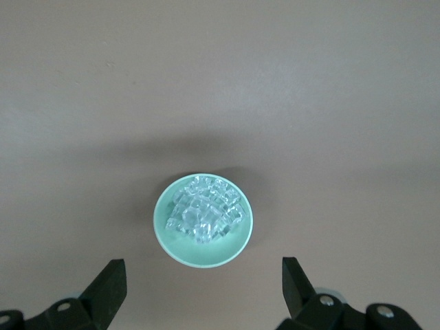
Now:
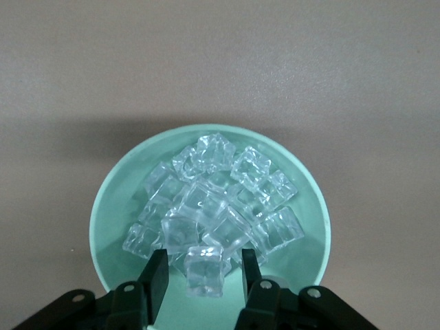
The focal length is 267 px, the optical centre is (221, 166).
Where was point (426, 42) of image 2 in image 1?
[295, 122]
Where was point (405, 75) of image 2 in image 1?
[288, 137]
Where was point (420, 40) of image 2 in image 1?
[292, 121]
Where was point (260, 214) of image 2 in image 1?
[226, 208]
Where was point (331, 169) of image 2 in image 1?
[261, 183]
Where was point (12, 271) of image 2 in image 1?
[108, 250]
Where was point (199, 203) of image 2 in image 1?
[198, 205]
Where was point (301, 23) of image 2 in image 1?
[236, 119]
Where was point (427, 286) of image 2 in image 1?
[319, 238]
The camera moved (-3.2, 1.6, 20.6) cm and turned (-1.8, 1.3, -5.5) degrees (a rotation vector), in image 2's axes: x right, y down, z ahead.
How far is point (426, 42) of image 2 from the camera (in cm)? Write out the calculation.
Match in image 1: (295, 122)
Lens distortion: small
With the camera's turn undone = (295, 122) rotated by (1.8, -1.3, 5.5) degrees = (293, 121)
Disparity in x = 293 − 426 = -133 px
Pixels from centre = 293 − 221 = 72 px
Depth = (focal length × move right − pixels from centre × move ahead) / disparity = (267 × (-3.2) − 72 × 20.6) / (-133) = (-854.4 − 1483.2) / (-133) = -2337.6 / (-133) = 17.6 cm
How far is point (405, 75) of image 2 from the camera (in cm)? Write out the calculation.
Match in image 1: (288, 137)
Lens distortion: small
With the camera's turn undone = (288, 137) rotated by (1.8, -1.3, 5.5) degrees = (285, 135)
Disparity in x = 285 − 405 = -120 px
Pixels from centre = 285 − 221 = 64 px
Depth = (focal length × move right − pixels from centre × move ahead) / disparity = (267 × (-3.2) − 64 × 20.6) / (-120) = (-854.4 − 1318.4) / (-120) = -2172.8 / (-120) = 18.1 cm
